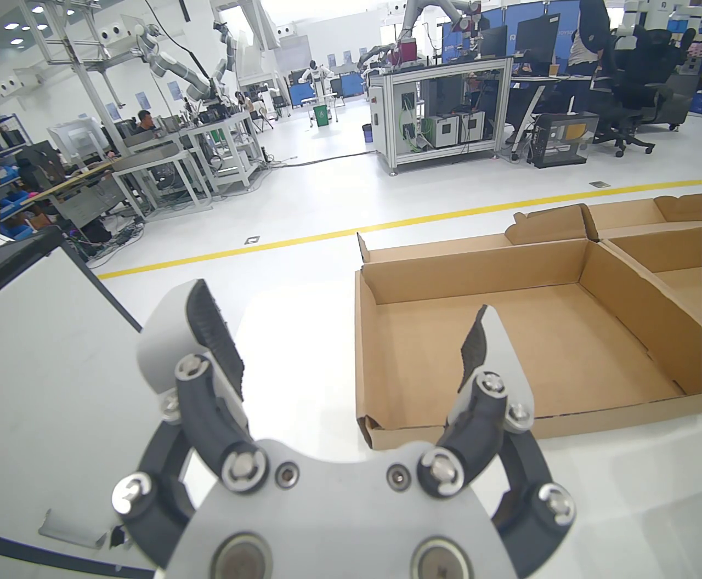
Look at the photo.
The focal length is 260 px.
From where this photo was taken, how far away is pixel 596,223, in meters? 0.506 meters
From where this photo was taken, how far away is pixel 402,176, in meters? 2.851 meters
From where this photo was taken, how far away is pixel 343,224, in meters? 2.296 meters
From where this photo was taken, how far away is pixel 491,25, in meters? 2.626 meters
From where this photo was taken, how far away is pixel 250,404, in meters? 0.315 meters
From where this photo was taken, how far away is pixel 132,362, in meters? 0.486 meters
